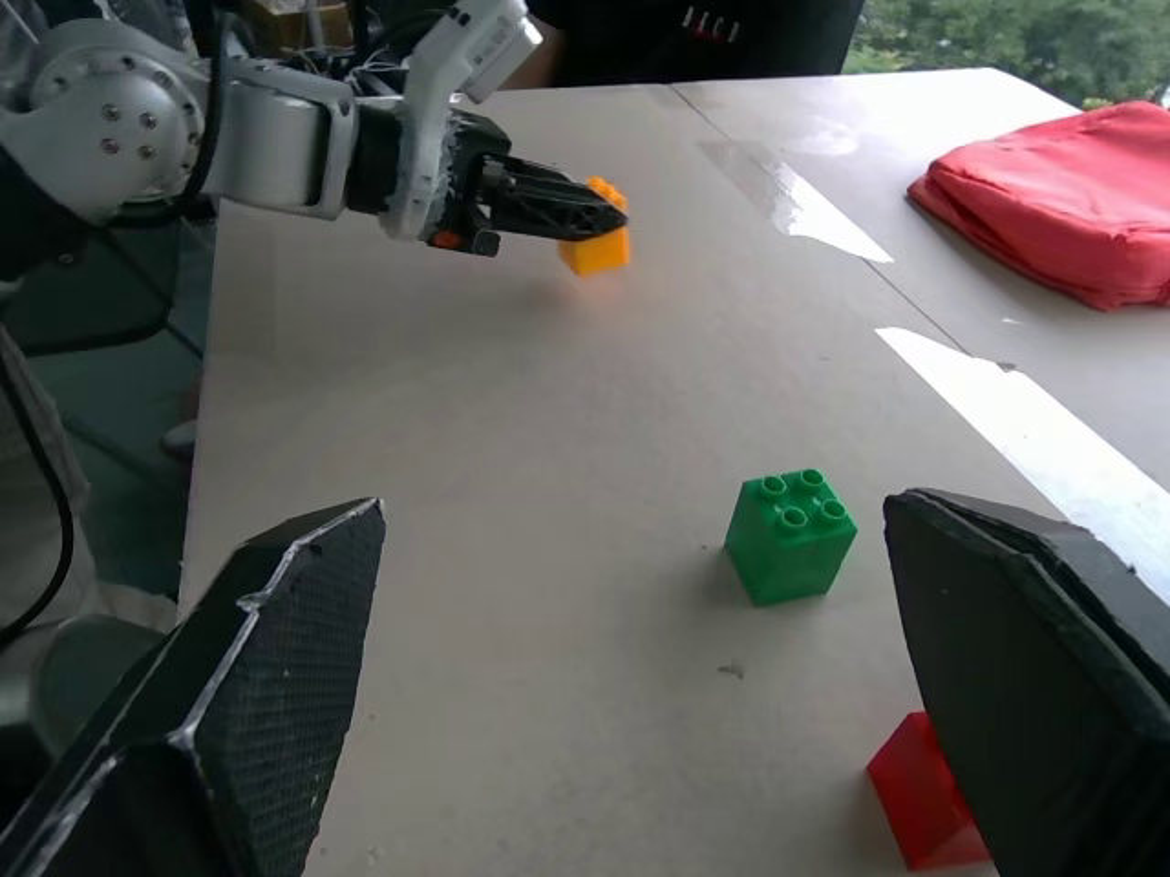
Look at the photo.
[INFO] breadth of the green cube: 4.9cm
[INFO] the green cube depth value: 24.7cm
